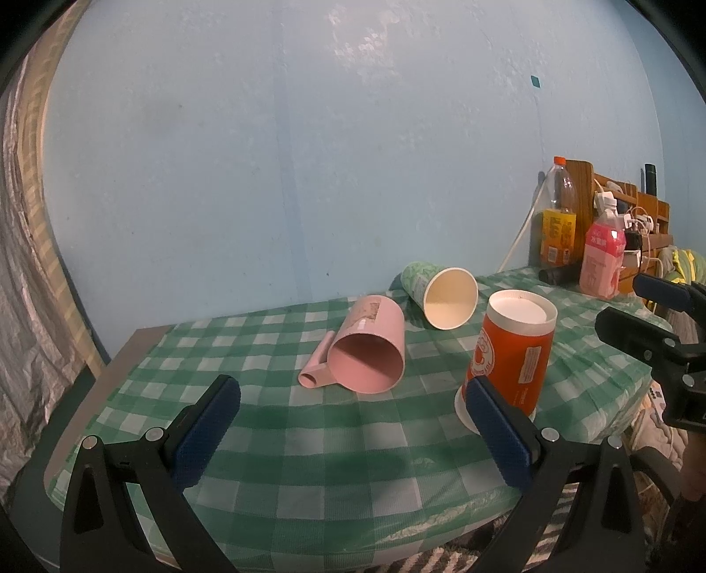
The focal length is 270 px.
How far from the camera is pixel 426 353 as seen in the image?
0.313 metres

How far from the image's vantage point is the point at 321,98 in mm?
346

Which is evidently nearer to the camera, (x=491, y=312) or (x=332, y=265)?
(x=491, y=312)

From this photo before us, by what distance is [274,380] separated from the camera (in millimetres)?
290

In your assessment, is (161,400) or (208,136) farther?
(208,136)

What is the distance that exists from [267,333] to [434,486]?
1.015 feet

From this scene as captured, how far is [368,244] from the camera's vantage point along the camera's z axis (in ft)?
1.504

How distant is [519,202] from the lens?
1.588 feet

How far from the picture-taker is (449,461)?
176 mm

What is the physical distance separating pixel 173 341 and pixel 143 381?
0.106 metres

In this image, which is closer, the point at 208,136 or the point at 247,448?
the point at 247,448

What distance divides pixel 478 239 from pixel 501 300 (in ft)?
1.161

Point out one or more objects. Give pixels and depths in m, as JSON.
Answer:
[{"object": "green paper cup", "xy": [441, 295], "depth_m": 0.406}, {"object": "pink mug", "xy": [371, 348], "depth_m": 0.312}]

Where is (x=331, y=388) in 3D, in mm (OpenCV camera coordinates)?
(-21, 96, 273)

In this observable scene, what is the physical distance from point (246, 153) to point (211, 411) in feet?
1.320

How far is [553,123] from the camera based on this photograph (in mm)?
421

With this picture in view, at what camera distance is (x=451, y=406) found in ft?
0.761

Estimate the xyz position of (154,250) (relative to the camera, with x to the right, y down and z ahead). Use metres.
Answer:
(-0.343, -0.081, 0.380)
